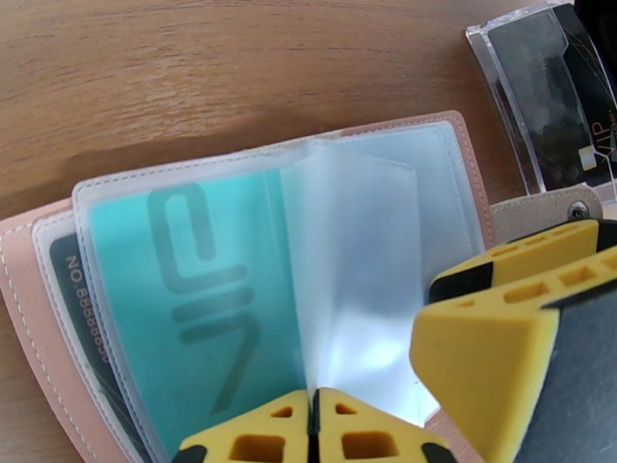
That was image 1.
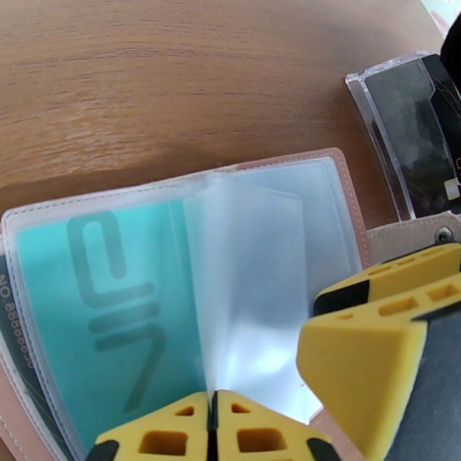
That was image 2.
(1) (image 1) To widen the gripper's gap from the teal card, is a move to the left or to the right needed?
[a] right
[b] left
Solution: a
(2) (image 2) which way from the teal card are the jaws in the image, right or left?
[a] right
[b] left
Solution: a
